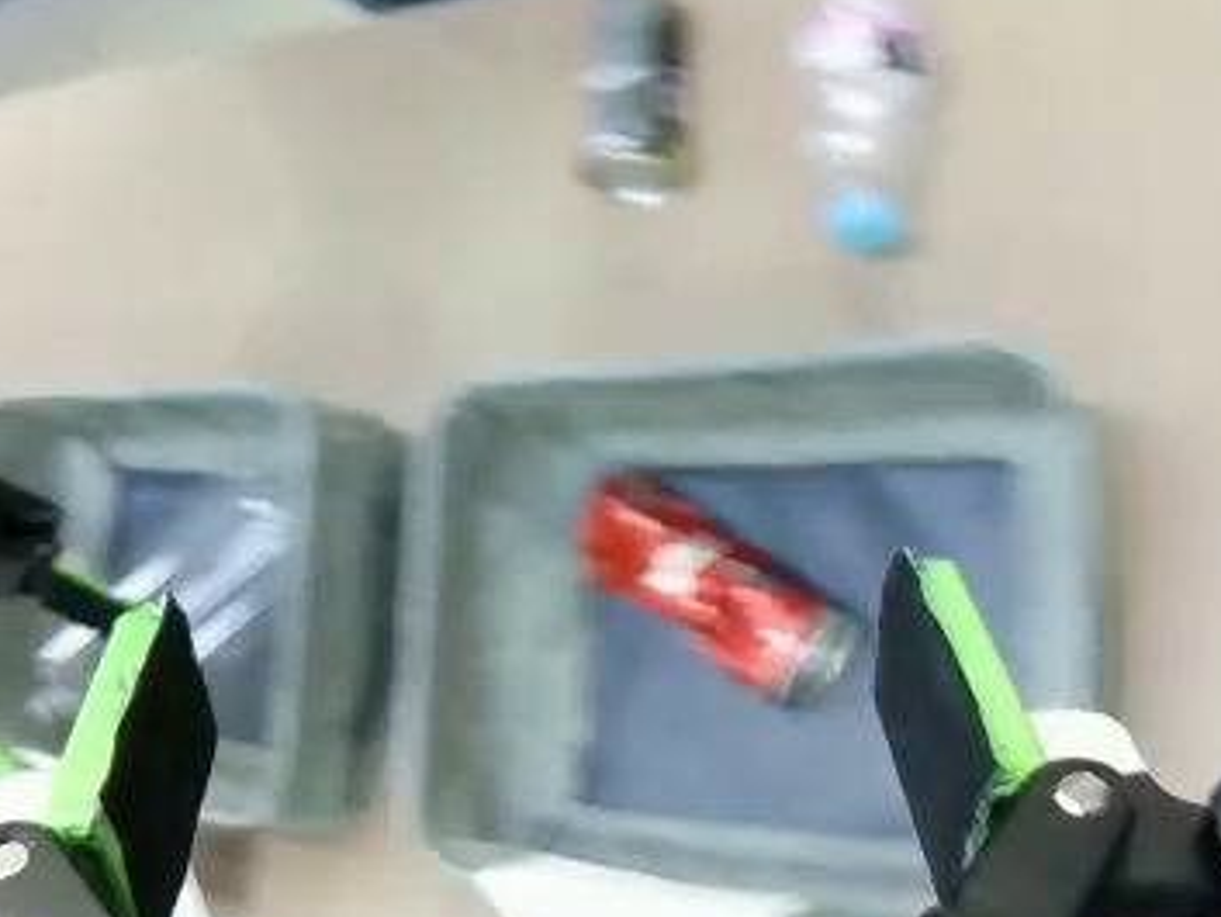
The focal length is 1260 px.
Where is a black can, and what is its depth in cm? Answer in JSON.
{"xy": [634, 88], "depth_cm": 64.8}
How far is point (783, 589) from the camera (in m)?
0.517
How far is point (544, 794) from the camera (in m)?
0.572
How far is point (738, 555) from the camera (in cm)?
54.0
